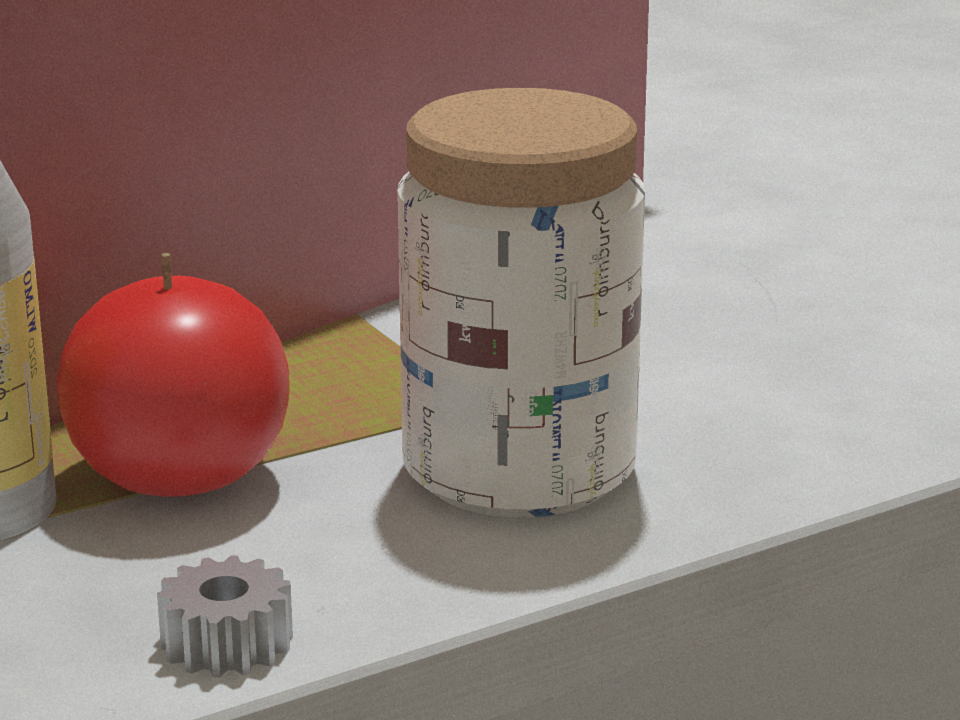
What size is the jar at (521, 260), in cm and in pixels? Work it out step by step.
Actual span: about 12.3 cm
Edges: (521, 88), (521, 517)
Span in the image = 517 - 88 = 429 px
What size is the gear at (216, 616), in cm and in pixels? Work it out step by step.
Actual span: about 3.3 cm
Edges: (159, 620), (291, 611)
Span in the image = sqrt((291 - 159)^2 + (620 - 611)^2) = 132 px
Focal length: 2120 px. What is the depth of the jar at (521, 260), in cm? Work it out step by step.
Distance = focal length * actual span / span in the image = 2120 * 12.3 / 429 = 60.8 cm
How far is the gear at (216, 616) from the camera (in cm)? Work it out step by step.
Distance = focal length * actual span / span in the image = 2120 * 3.3 / 132 = 53.0 cm
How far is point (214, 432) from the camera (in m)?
0.588
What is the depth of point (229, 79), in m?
0.670
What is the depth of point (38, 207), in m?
0.633
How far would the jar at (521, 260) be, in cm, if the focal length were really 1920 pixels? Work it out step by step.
Distance = focal length * actual span / span in the image = 1920 * 12.3 / 429 = 55.0 cm
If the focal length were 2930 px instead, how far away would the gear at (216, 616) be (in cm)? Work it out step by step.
Distance = focal length * actual span / span in the image = 2930 * 3.3 / 132 = 73.2 cm
